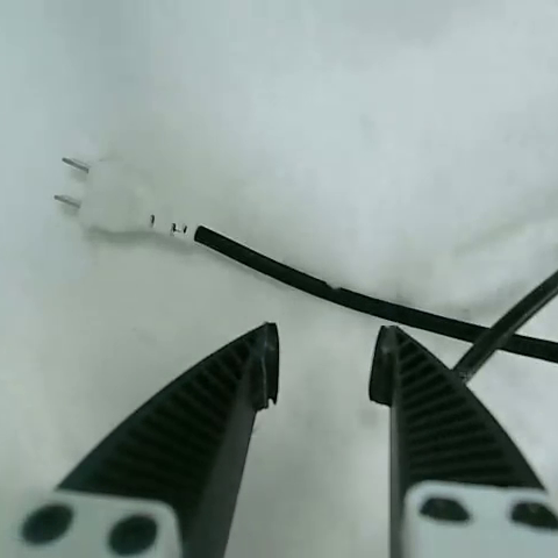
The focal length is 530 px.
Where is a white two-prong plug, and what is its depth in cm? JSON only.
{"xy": [115, 204], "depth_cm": 19.6}
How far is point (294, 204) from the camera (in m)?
0.174
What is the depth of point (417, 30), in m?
0.154
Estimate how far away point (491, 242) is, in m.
0.155
